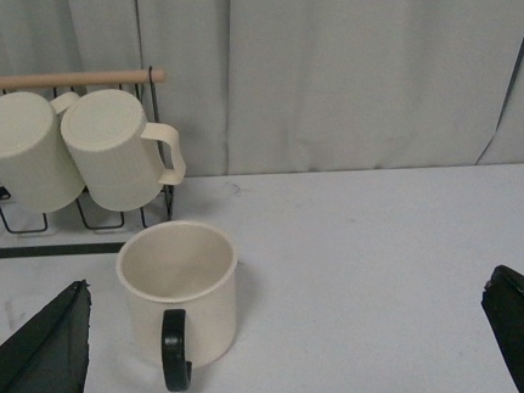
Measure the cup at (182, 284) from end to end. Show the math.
Actual size: about 11.9 cm
Endpoints: (166, 223), (203, 365)
Size in pixels = sqrt((203 - 166)^2 + (365 - 223)^2) = 147 px
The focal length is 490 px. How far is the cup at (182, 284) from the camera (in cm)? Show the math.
Depth = focal length * actual size / size in pixels = 490 * 11.9 / 147 = 39.7 cm
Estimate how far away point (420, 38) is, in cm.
53.5
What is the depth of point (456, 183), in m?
0.62
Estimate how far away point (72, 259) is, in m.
0.51
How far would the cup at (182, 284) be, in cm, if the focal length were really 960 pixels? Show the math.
Depth = focal length * actual size / size in pixels = 960 * 11.9 / 147 = 77.7 cm
